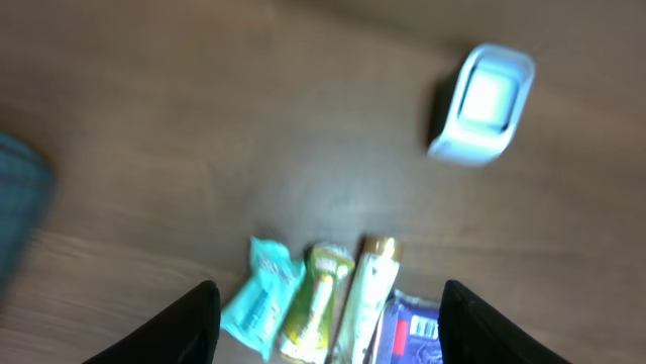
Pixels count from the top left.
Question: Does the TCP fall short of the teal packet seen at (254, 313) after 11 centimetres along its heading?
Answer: yep

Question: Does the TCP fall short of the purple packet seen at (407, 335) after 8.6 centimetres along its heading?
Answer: yep

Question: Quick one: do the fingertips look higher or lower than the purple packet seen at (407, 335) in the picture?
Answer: higher

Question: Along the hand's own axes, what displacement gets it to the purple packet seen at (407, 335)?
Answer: 9.5 centimetres right; 24.7 centimetres down; 18.7 centimetres forward

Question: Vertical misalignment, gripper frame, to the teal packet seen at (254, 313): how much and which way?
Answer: 23.2 centimetres down

